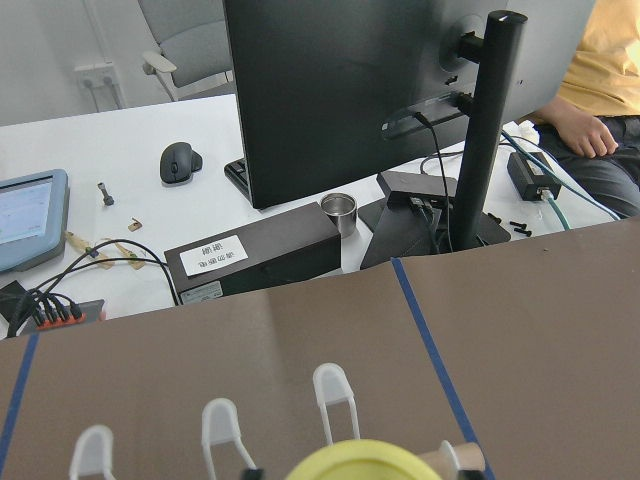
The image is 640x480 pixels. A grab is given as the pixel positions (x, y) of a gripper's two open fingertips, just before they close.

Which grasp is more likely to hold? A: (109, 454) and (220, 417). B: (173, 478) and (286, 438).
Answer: B

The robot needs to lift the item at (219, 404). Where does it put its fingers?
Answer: [[193, 452], [264, 435]]

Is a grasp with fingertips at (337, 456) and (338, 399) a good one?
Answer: No

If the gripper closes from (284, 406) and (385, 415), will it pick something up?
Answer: Yes

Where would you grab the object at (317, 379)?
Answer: [[299, 416], [366, 401]]

